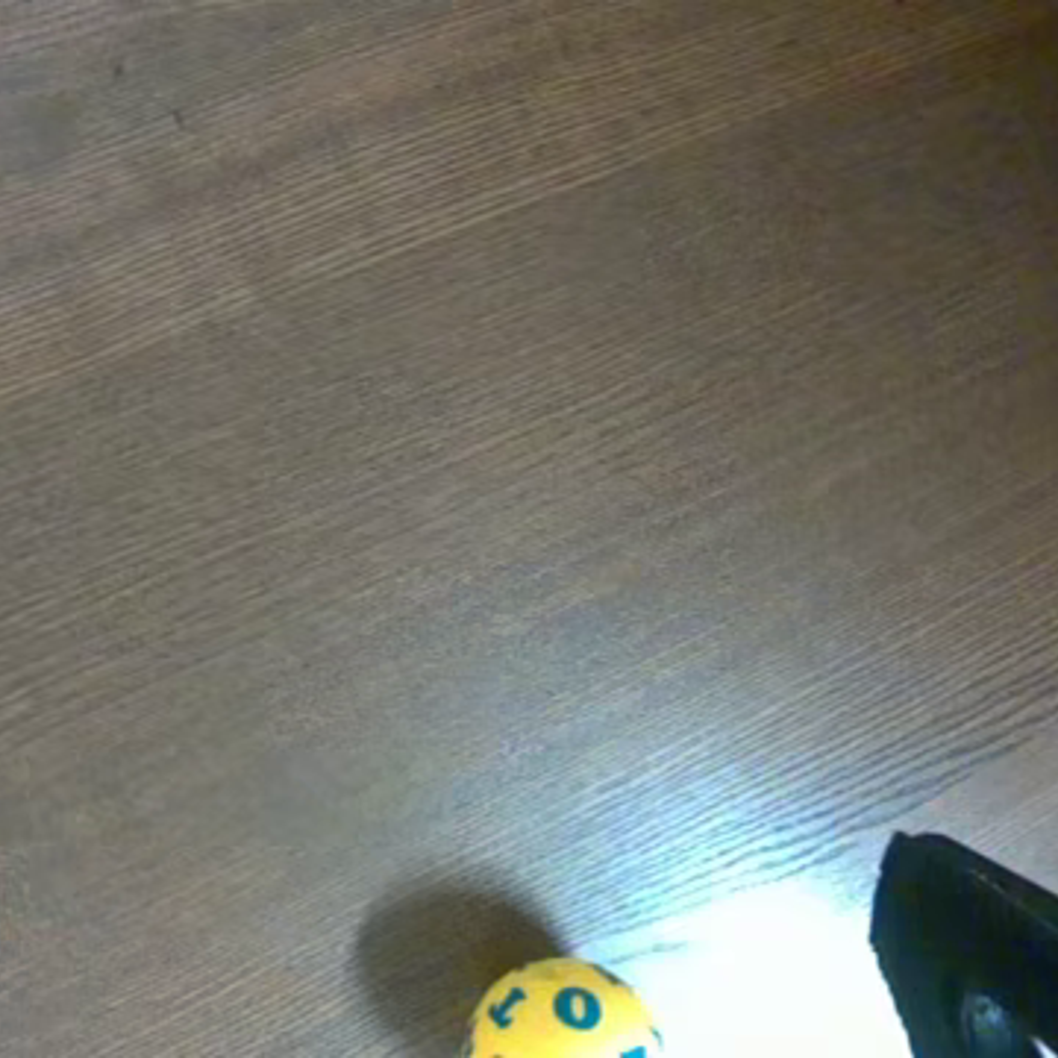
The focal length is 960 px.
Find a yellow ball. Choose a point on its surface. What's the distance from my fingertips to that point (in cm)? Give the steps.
Where the fingertips would meet: at (442, 875), depth ≈ 9.5 cm
Yellow ball: at (559, 1012), depth ≈ 28.4 cm
Ahead = object depth − fingertip depth = 28.4 − 9.5 = 18.9 cm
Right of the fingertips ≈ 3.5 cm
Down from the fingertips ≈ 11.1 cm
Distance = √(ahead² + right² + down²) = √(18.9² + 3.5² + 11.1²) = 22.2 cm
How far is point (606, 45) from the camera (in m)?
0.37
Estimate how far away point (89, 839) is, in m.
0.31
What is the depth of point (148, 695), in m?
0.31
